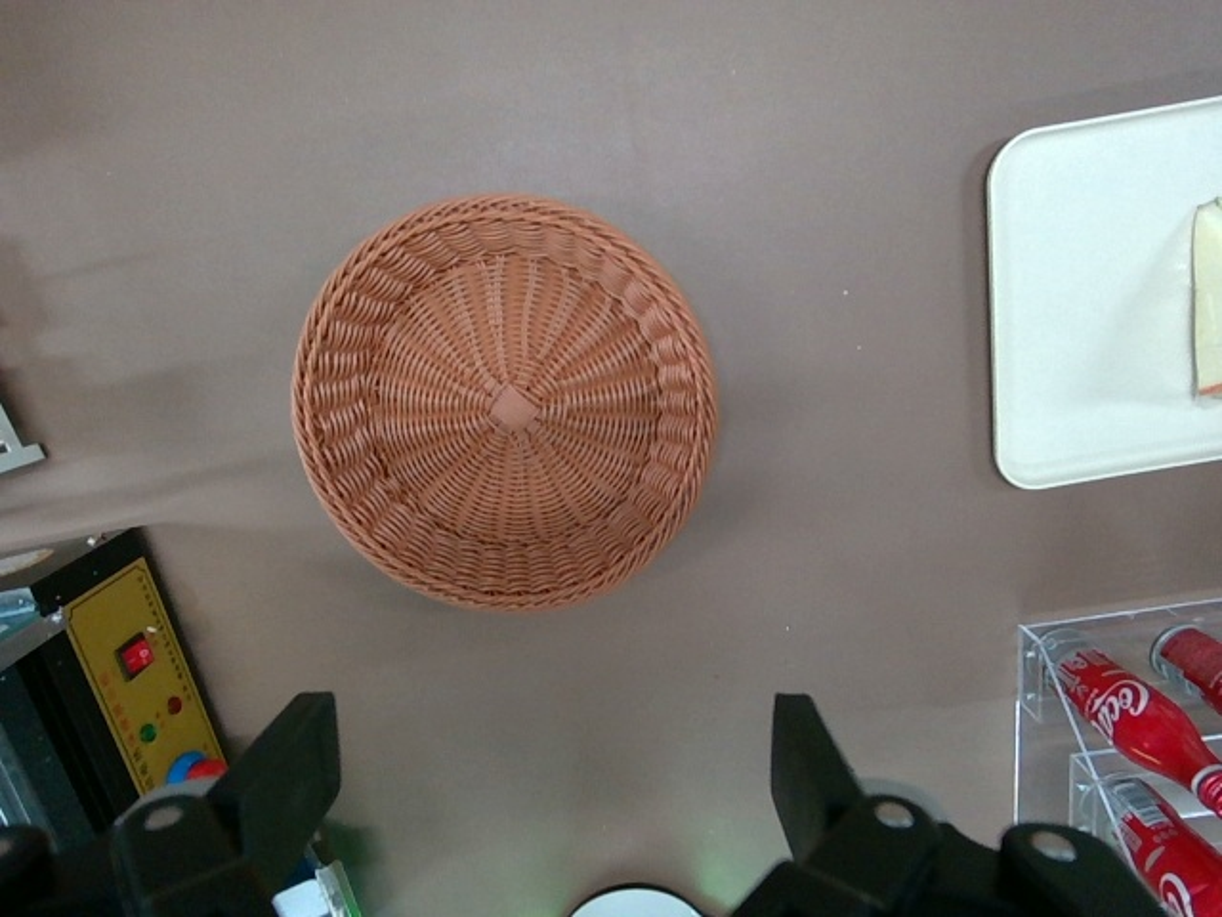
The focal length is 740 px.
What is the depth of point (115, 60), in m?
0.498
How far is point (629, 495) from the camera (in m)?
0.564
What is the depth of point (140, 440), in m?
0.568
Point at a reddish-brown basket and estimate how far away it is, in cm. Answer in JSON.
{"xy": [506, 402], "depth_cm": 55.1}
